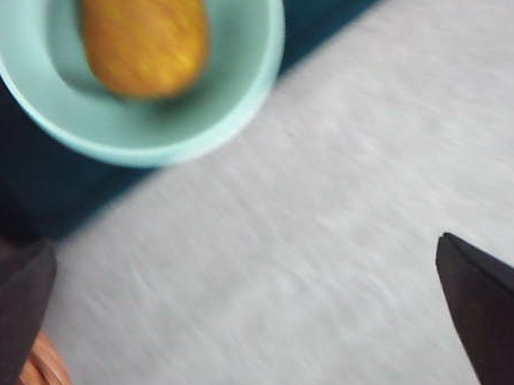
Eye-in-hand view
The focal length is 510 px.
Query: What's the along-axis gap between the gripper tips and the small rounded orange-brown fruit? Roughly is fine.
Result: About 128 millimetres along the axis.
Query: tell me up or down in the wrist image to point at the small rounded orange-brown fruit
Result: Go up to aim at the small rounded orange-brown fruit.
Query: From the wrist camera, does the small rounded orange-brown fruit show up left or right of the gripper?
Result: My answer: left.
